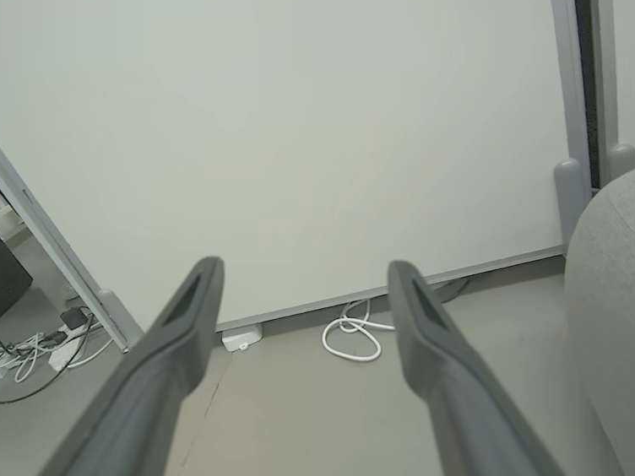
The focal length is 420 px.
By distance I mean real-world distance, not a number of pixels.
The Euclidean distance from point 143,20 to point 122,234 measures 41.1 cm.
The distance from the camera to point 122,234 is 83.9 cm.
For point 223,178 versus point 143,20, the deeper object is point 223,178.
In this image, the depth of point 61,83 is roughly 69.4 cm.
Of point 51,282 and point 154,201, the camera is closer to point 154,201.
